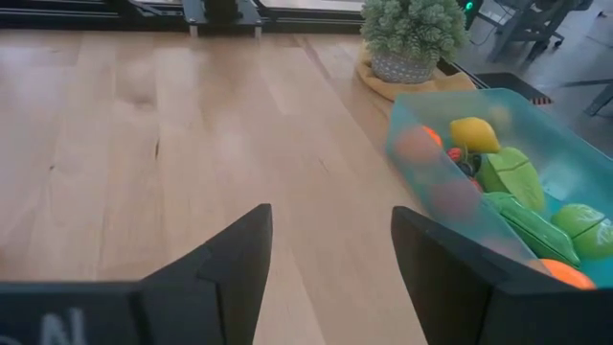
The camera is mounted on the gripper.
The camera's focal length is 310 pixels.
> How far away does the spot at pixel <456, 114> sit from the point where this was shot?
I'd estimate 394 mm.
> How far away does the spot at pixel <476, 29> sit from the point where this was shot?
I'd estimate 3535 mm.
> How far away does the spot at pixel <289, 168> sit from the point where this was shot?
I'd estimate 331 mm.
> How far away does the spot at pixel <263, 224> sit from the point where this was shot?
I'd estimate 88 mm.
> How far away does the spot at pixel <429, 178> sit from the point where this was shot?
I'd estimate 305 mm.
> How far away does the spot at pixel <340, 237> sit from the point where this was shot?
I'd estimate 281 mm.
